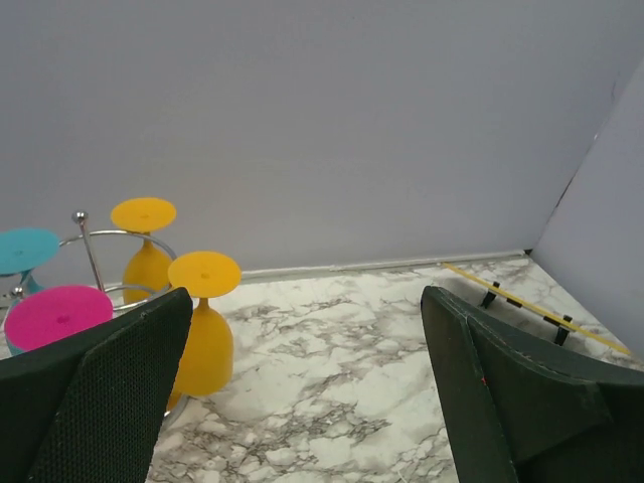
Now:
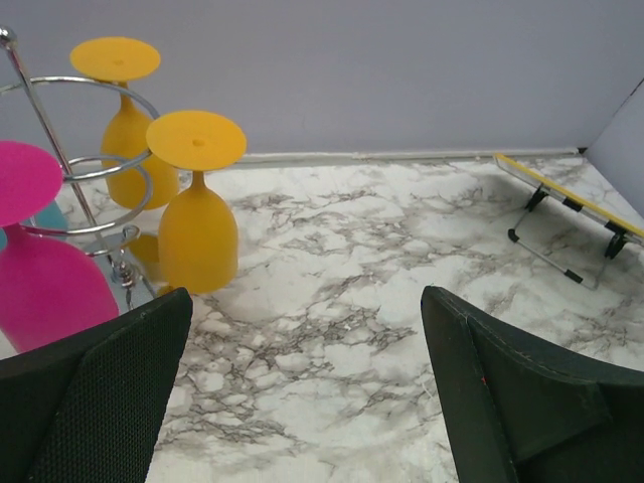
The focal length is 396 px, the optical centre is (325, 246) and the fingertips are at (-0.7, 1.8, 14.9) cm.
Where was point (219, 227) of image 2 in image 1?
[219, 339]
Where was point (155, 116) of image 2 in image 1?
[173, 257]
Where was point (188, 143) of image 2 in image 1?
[198, 276]
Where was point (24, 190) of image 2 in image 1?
[87, 322]
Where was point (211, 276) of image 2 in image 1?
[209, 380]
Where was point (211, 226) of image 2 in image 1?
[212, 339]
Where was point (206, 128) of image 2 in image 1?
[211, 264]
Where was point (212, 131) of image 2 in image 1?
[216, 266]
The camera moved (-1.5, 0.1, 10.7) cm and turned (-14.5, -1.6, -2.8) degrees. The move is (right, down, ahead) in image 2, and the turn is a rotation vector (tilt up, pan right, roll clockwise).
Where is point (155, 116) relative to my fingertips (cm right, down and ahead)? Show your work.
In image 1: (173, 257)
Lens distortion: small
Corrected for the turn = (173, 257) rotated by (14.5, 1.6, 2.8) degrees = (184, 148)
Parallax in y = 148 - 116 = 32 px
Pixels from centre = 148 - 246 = -98 px
Depth = (focal length × move down - pixels from centre × move ahead) / parallax = (396 × 0.1 - (-98) × 10.7) / 32 = (39.6 - (-1048.6)) / 32 = 1088.2 / 32 = 34.0 cm
Right of the camera ≈ -14.8 cm
Down from the camera ≈ -11.4 cm
Offset = (right, down, depth) - fingertips = (-14.8, -11.4, 34.0) - (-0.7, 1.8, 14.9) = (-14.1, -13.2, 19.1) cm
Is that point where the fingertips would close? no
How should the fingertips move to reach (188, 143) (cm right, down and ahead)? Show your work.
In image 1: (198, 276)
Lens distortion: small, but the shift is too small to rely on once the turn is undone
Depth by eye ≈ 30.7 cm
Right of the camera = (x - centre x) × depth / focal length = (188 - 325) × 30.7 / 396 = -10.6 cm
Down from the camera = (y - centre y) × depth / focal length = (143 - 246) × 30.7 / 396 = -8.0 cm
Offset = (right, down, depth) - fingertips = (-10.6, -8.0, 30.7) - (-0.7, 1.8, 14.9) = (-9.9, -9.8, 15.8) cm
Is that point where the fingertips would close? no
